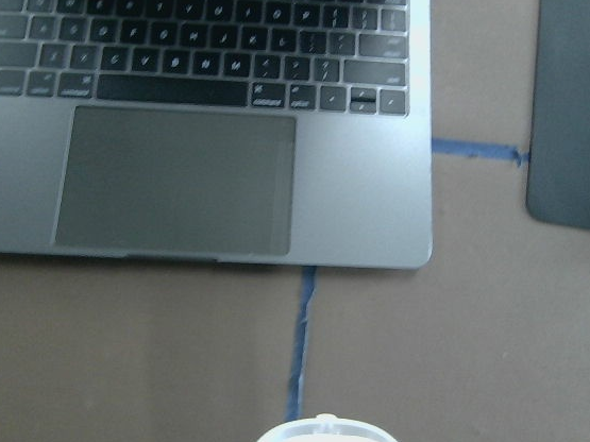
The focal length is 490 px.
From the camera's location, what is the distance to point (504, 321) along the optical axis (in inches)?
11.72

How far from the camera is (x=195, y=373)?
0.281m

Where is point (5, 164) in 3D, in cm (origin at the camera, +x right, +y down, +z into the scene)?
(-17.4, -3.4, 29.5)

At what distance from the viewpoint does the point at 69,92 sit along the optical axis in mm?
304

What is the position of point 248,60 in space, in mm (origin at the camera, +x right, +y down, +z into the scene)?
(-30, -103, 314)

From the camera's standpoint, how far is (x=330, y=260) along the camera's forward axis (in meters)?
0.295

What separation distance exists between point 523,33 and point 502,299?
182mm

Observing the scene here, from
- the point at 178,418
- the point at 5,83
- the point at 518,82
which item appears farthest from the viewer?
the point at 518,82

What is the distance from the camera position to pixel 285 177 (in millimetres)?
303

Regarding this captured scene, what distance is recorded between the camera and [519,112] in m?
0.325

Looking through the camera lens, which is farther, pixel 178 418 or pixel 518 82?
pixel 518 82

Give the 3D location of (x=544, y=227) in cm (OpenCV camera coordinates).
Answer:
(15.6, 0.4, 31.1)

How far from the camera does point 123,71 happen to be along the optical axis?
0.309 meters

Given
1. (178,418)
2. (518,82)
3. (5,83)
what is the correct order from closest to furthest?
1. (178,418)
2. (5,83)
3. (518,82)

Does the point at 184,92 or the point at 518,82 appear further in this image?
the point at 518,82

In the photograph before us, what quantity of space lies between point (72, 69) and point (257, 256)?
0.543 ft

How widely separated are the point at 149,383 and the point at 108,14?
0.230 meters

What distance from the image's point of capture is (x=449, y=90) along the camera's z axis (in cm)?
32.5

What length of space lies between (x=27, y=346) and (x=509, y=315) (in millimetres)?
281

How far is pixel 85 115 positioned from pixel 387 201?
0.193 meters

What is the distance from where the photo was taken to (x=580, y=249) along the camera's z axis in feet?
1.015

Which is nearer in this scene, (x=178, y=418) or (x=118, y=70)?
(x=178, y=418)

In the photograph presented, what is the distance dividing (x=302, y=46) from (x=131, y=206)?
0.148 metres
